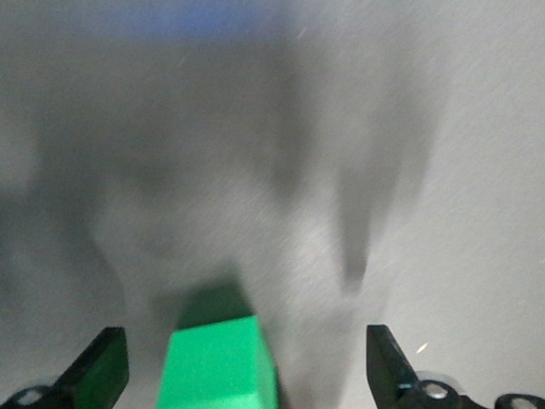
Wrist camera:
Input: Can you estimate how far pixel (x=334, y=168) is from pixel (x=351, y=227) (centimetres)?
Output: Close to 2.5 centimetres.
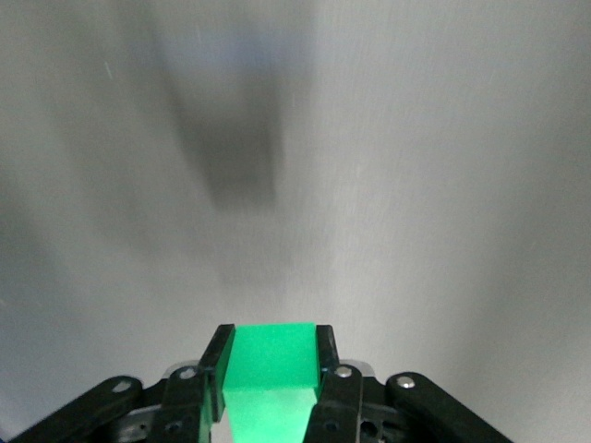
Input: Can you estimate how far pixel (x=286, y=91) is from pixel (x=332, y=387) (centimetres)?
Output: Close to 13.2 centimetres.
